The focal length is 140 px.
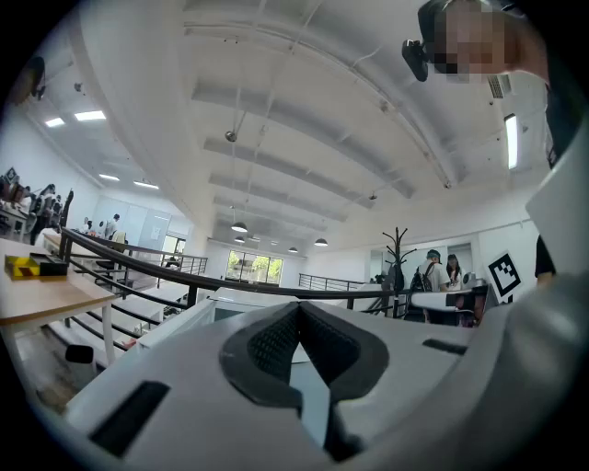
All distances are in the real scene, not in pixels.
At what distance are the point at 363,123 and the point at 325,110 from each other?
741 mm

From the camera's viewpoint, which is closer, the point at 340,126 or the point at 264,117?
the point at 264,117

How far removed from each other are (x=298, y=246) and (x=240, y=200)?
3501 millimetres

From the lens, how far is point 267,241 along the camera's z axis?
6490 mm

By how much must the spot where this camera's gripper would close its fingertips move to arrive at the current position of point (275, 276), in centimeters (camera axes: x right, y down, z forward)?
(-96.3, 187.8, 590.0)

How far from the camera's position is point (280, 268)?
243.59 inches

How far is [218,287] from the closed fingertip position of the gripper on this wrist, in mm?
972

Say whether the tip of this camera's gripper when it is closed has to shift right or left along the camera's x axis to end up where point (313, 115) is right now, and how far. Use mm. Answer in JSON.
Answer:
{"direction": "right", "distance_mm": 292}

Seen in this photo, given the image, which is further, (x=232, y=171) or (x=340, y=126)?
(x=232, y=171)

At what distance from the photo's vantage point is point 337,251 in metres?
5.98

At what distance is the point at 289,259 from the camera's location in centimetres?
644.0

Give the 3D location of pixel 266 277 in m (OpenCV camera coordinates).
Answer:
(-1.355, 1.956, 5.916)

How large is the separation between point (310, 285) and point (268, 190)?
14.276 ft

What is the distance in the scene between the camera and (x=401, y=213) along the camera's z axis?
3969 mm

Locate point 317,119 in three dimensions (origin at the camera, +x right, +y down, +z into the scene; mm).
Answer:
(392, -2141, 2142)

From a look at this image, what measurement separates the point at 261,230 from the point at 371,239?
16.098ft

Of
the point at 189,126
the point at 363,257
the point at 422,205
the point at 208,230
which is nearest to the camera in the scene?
the point at 189,126

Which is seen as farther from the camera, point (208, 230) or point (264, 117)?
point (208, 230)

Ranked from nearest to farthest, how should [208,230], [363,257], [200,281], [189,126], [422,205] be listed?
[200,281] → [189,126] → [422,205] → [363,257] → [208,230]

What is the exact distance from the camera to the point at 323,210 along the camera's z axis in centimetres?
564.0

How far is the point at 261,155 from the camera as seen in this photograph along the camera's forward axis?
10.943 ft

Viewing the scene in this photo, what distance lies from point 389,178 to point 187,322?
4349 millimetres

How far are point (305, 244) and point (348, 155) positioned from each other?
191.30 inches

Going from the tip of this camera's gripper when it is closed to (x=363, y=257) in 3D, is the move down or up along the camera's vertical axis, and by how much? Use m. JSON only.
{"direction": "down", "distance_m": 0.879}

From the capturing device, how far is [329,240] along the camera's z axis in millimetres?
6503

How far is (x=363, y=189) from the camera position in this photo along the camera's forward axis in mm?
4079

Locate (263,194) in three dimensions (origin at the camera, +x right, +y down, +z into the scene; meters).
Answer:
(-1.206, -1.415, 4.846)
